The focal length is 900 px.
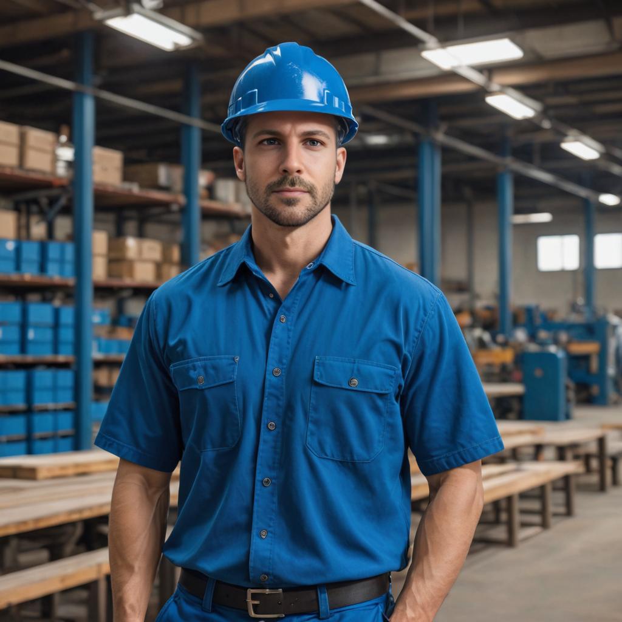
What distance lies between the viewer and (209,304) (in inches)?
70.1

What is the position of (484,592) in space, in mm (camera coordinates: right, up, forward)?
(1095, -1778, 5672)

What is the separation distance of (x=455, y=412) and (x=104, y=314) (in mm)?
9277

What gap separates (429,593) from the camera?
1.65m

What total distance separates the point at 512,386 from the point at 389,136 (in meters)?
4.94

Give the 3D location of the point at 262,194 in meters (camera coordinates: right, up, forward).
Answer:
(-0.09, 0.22, 1.74)

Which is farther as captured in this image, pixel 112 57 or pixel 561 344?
pixel 561 344

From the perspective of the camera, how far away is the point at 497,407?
13461 millimetres

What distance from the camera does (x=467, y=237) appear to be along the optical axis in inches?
1005

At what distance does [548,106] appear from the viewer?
52.3ft

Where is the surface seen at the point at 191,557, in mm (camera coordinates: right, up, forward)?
(-225, -465, 1692)

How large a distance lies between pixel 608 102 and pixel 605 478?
882cm

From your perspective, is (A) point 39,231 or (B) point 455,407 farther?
(A) point 39,231

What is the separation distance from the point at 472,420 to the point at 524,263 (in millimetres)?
25041

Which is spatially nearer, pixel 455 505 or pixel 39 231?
pixel 455 505

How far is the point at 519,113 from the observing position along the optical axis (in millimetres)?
12891

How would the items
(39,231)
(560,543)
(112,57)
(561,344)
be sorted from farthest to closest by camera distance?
(561,344)
(112,57)
(39,231)
(560,543)

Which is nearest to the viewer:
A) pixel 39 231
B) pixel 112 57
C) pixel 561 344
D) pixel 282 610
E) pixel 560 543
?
pixel 282 610

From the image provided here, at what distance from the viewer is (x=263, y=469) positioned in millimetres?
1660

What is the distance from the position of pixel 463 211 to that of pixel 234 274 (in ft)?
80.6

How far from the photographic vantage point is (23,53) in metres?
12.0

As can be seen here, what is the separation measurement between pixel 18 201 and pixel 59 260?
4.54 ft

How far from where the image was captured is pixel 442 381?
1.71 m
